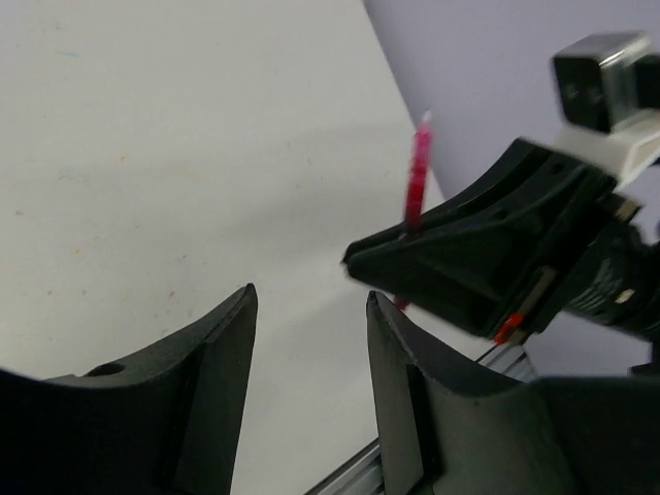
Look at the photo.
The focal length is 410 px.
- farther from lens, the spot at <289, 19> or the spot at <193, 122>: the spot at <289, 19>
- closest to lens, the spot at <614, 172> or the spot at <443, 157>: the spot at <614, 172>
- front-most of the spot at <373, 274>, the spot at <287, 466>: the spot at <373, 274>
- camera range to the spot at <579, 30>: 55.4 cm
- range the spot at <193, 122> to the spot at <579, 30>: 53.7 cm
